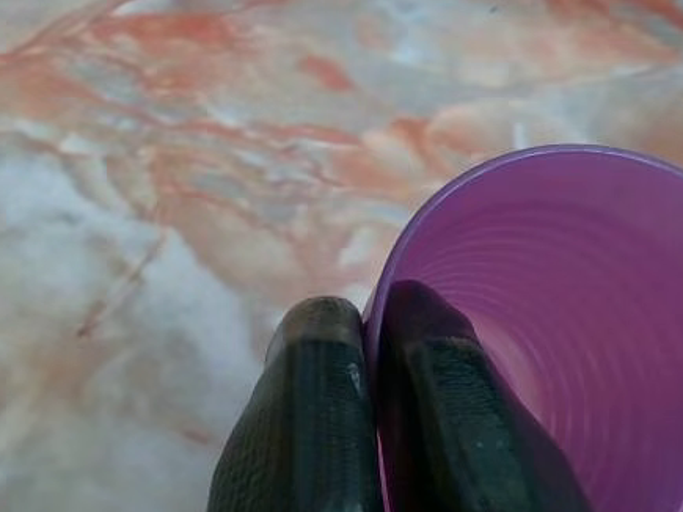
The spot at x=303, y=285 closer than 0.41 metres to the lens? -> yes
The spot at x=245, y=451 closer than 0.03 metres to the lens? -> no
The spot at x=489, y=329 closer than 0.4 metres to the lens? -> yes
The spot at x=588, y=355 closer than 0.3 metres to the lens? -> yes
